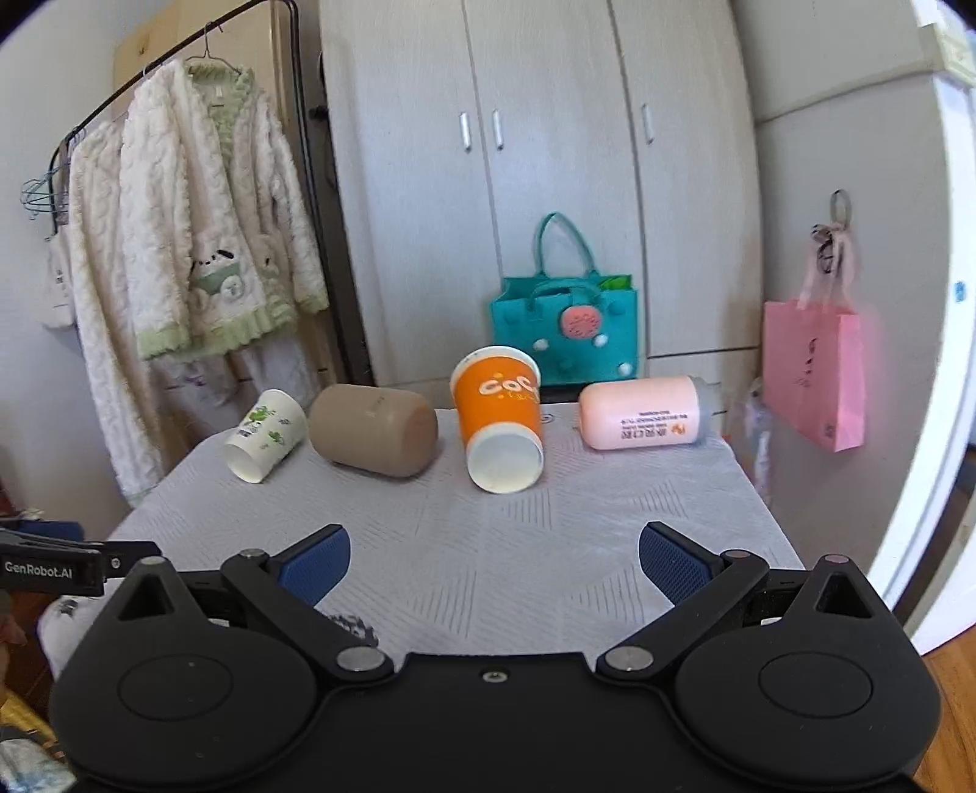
Prompt: Grasp planning: width of the glossy pink cup at x=641, y=412? Give it in inches. Reply in plain English.
Response: Probably around 2.4 inches.

Prompt: Of the teal felt tote bag at x=566, y=332 and the bench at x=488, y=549, which sits deeper in the scene? Reply in plain English.
Response: The farther one is the teal felt tote bag.

Prompt: If I'm looking through this camera, how far away is the pink paper bag at x=815, y=372? Give it in inches. Reply in plain English.
Response: Looks like 28.9 inches.

Prompt: Quick check: how far is the glossy pink cup at x=641, y=412 from the orange paper cup at x=502, y=418? Give it in inches. Reply in plain English.
Response: It comes to 4.7 inches.

Prompt: Please tell me whether the glossy pink cup at x=641, y=412 or the grey wardrobe is farther from the camera. Reply in plain English.
Response: The grey wardrobe is more distant.

